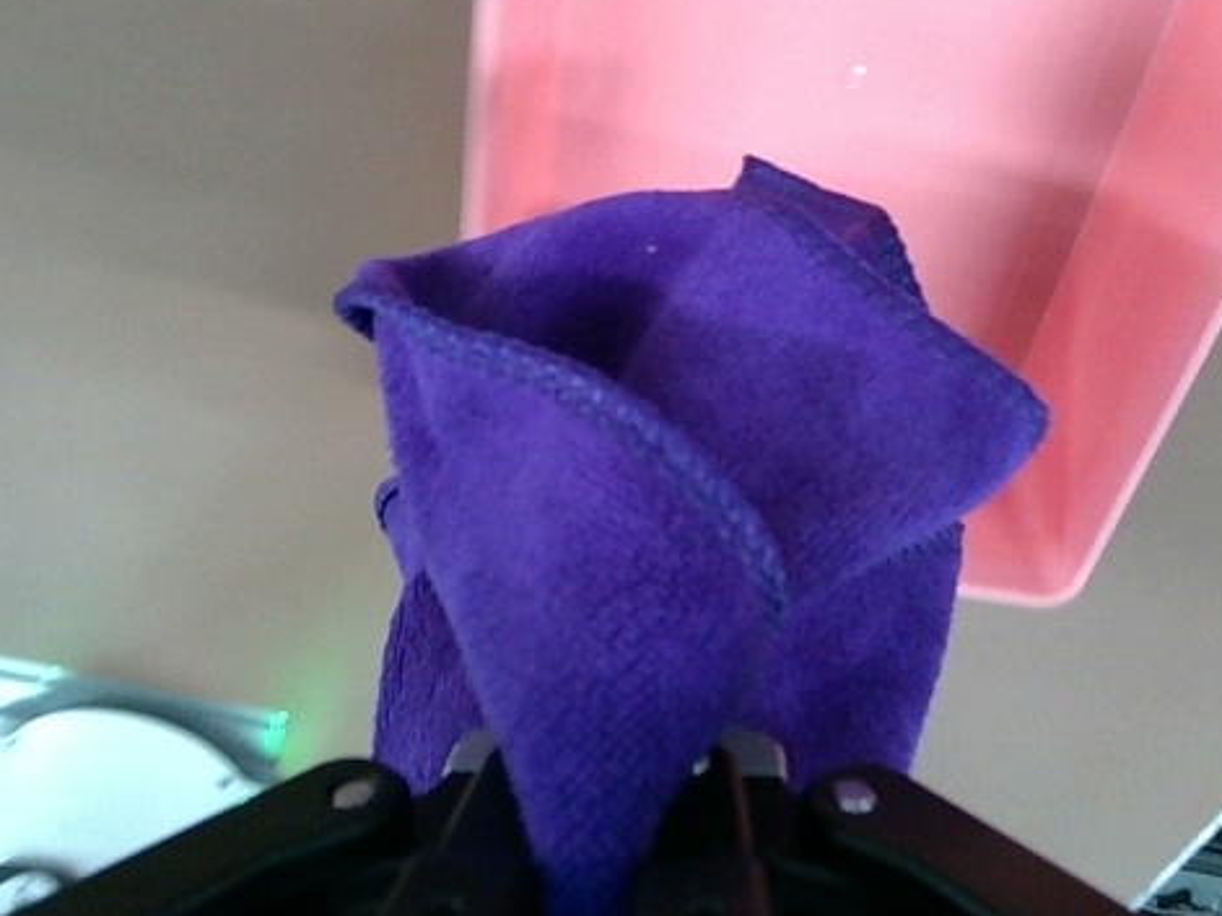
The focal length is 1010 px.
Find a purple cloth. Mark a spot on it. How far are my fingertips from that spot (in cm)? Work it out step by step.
Where the fingertips would meet: at (640, 686), depth ≈ 16.4 cm
Purple cloth: at (582, 525), depth ≈ 12.3 cm
Forward = object depth - fingertip depth = 12.3 - 16.4 = -4.1 cm
Right of the fingertips ≈ -0.4 cm
Down from the fingertips ≈ -3.5 cm
Total distance = sqrt(forward^2 + right^2 + down^2) = sqrt((-4.1)^2 + (-0.4)^2 + (-3.5)^2) = 5.4 cm
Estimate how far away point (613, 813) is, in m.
0.106
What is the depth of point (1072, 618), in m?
0.539
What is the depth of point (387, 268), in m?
0.167
